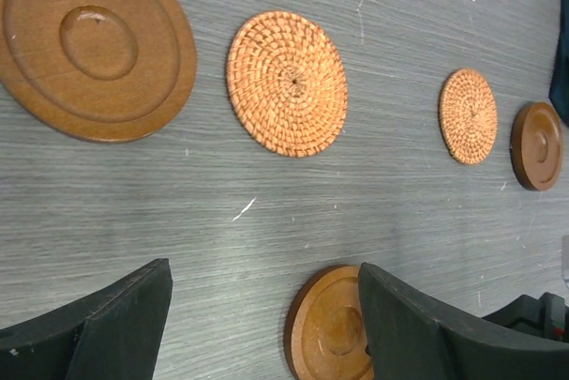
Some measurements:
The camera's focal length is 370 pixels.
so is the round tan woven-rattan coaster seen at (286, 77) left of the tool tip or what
No.
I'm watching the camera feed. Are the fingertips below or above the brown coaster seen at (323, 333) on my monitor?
Above.
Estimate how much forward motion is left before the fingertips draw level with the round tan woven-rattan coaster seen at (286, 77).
17.4 cm.
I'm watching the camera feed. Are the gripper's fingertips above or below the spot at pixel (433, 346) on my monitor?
Above.
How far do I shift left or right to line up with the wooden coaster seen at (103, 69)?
9.2 cm left.
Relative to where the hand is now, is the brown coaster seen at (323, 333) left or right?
Right.
